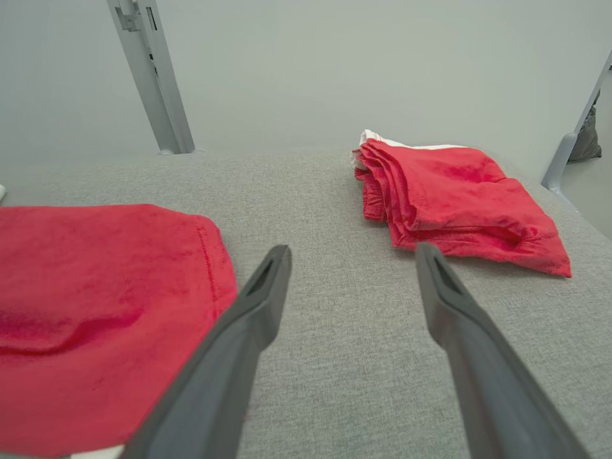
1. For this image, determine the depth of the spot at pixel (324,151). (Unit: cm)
40 centimetres
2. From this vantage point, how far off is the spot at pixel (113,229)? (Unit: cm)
22 centimetres
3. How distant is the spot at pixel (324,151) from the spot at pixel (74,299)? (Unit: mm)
295 millimetres
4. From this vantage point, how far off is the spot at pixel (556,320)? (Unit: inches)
8 inches
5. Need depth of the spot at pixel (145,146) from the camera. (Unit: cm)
71 centimetres
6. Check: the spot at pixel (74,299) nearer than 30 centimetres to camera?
yes
